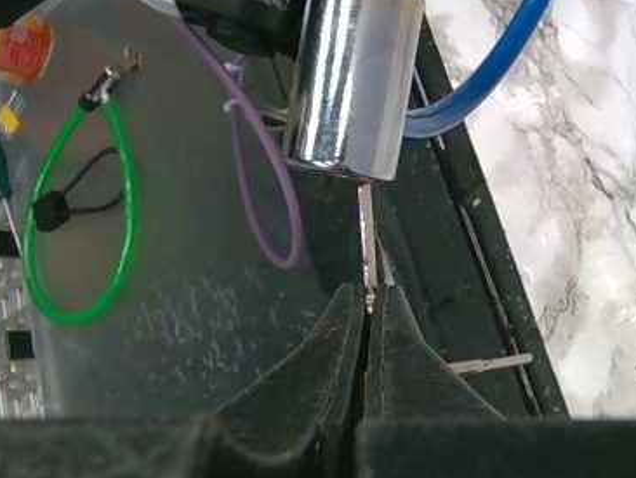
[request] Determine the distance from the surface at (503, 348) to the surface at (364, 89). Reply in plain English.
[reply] approx 32.7 cm
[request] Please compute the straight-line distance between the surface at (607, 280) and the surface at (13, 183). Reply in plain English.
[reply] About 67.0 cm, straight-line.
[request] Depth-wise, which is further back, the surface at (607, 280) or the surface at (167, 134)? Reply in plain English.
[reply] That would be the surface at (167, 134).
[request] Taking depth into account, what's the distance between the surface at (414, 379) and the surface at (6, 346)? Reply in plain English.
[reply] Estimated: 74.9 cm.
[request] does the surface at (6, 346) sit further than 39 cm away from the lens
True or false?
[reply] true
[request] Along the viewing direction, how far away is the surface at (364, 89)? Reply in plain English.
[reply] It's 13.3 cm away.
